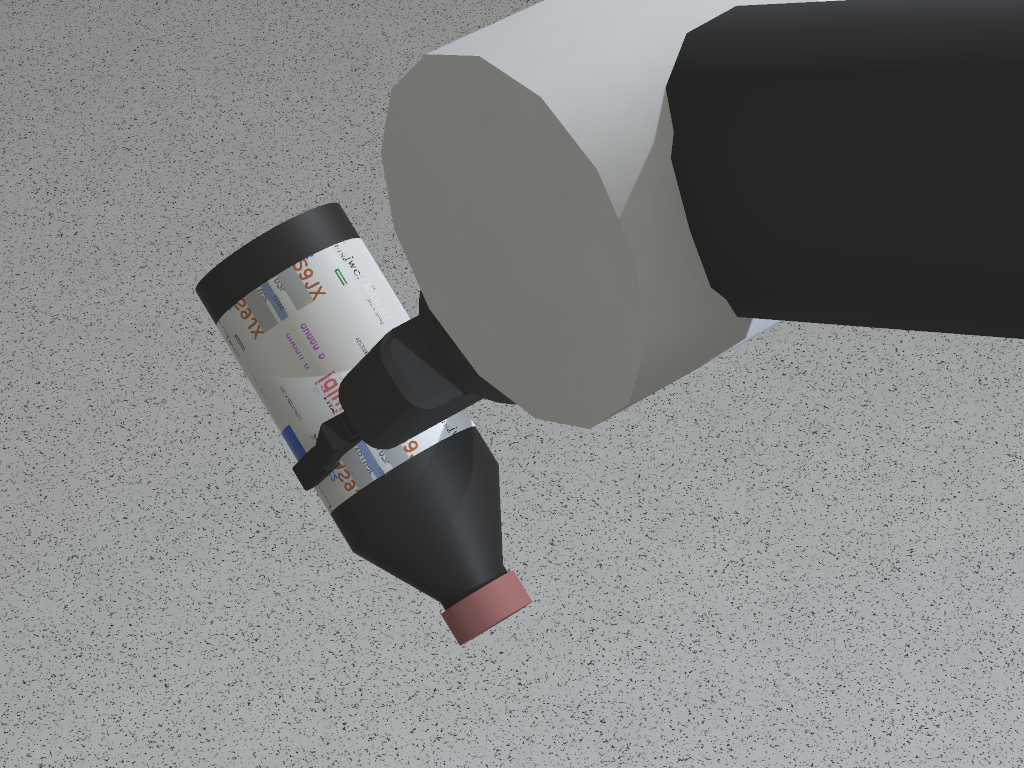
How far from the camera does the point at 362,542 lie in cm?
101.2

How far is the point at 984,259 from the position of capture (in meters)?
0.66

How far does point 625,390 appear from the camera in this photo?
0.76 m

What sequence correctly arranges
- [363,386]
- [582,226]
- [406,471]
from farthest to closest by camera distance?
[406,471]
[363,386]
[582,226]

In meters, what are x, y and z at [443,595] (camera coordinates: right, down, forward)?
(-0.024, 0.074, 1.018)

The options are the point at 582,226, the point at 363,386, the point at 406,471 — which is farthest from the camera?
the point at 406,471

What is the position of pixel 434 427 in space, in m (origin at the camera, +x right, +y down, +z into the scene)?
(-0.027, 0.015, 1.007)

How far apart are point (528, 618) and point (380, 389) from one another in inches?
51.60

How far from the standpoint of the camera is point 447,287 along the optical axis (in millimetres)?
807

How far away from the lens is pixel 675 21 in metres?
0.76

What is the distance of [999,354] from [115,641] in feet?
2.61

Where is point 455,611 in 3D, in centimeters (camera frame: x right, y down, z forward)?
(-2.0, 8.0, 101.5)

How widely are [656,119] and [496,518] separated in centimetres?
30.7

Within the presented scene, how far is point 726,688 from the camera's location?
2154mm

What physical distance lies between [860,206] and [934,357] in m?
1.79

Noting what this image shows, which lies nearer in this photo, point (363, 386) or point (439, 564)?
point (363, 386)

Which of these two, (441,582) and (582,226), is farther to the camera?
(441,582)

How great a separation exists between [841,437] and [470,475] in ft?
4.59

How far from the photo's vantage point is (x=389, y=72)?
9.173ft

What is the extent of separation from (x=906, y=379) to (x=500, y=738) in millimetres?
536

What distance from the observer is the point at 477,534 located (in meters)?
1.01

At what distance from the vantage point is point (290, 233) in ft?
3.32
